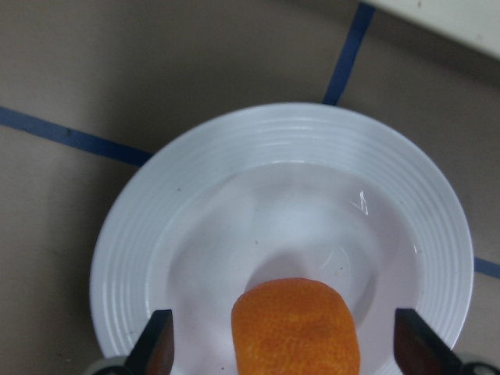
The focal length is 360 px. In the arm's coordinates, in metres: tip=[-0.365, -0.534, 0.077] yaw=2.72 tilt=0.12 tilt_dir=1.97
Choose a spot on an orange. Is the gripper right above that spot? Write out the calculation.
Orange: at (298, 328)
Going straight down, the gripper lands at: (269, 283)
Error right in the image ≈ 0.011 m
Error up in the image ≈ -0.015 m
Image right, in the arm's axes = (cos(yaw), sin(yaw)) = (cos(2.72), sin(2.72)) = (-0.912, 0.409)
Image up, in the arm's axes = (-sin(yaw), cos(yaw)) = (-0.409, -0.912)
Move = error right × image right + error up × image up = 0.011 × (-0.912, 0.409) + (-0.015) × (-0.409, -0.912) = (-0.004, 0.018) m
Goal = tip + move = (-0.365, -0.534) + (-0.004, 0.018) = (-0.369, -0.516) m
Distance to move = √((-0.004)² + 0.018²) = 0.018 m
Lined up (within 0.02 m)? 0.018 < 0.02, so yes
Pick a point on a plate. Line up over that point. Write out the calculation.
Plate: at (273, 126)
Going straight down, the gripper lands at: (269, 283)
Error right in the image ≈ 0.003 m
Error up in the image ≈ 0.083 m
Image right, in the arm's axes = (cos(yaw), sin(yaw)) = (cos(2.72), sin(2.72)) = (-0.912, 0.409)
Image up, in the arm's axes = (-sin(yaw), cos(yaw)) = (-0.409, -0.912)
Move = error right × image right + error up × image up = 0.003 × (-0.912, 0.409) + 0.083 × (-0.409, -0.912) = (-0.037, -0.074) m
Goal = tip + move = (-0.365, -0.534) + (-0.037, -0.074) = (-0.402, -0.608) m
Distance to move = √((-0.037)² + (-0.074)²) = 0.083 m
Lined up before the move (within 0.02 m)? 0.083 ≥ 0.02, so no
